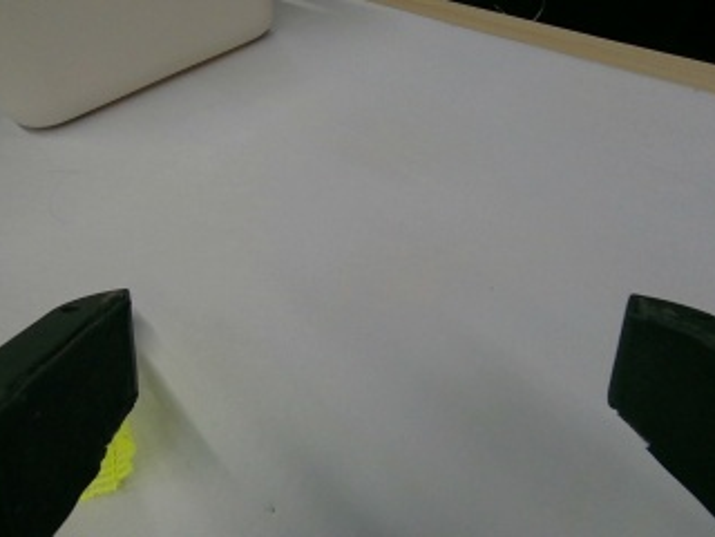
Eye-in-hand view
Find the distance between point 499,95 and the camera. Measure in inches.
Roughly 13.7 in from the viewpoint.
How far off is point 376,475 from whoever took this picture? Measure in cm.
It's roughly 17.2 cm from the lens.
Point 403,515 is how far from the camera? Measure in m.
Estimated at 0.163 m.
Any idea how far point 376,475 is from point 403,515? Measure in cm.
~1.6 cm
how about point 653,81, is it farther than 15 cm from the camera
Yes.
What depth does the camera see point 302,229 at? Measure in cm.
It's 26.0 cm away.
